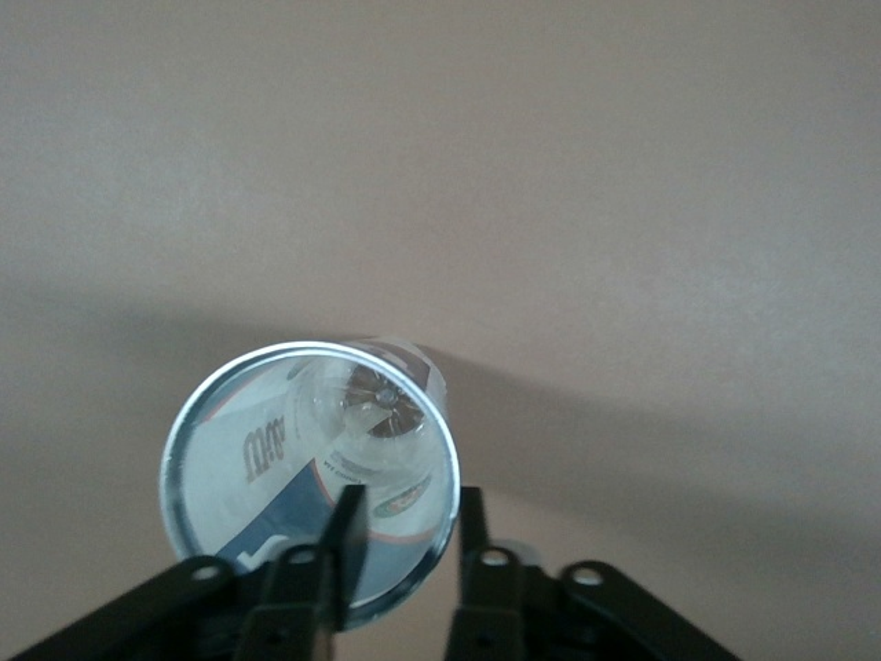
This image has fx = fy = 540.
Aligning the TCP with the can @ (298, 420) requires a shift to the left.
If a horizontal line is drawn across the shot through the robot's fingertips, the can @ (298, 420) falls above it.
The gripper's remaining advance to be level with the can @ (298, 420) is 8.5 cm.
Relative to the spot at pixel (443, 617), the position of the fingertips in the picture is higher.
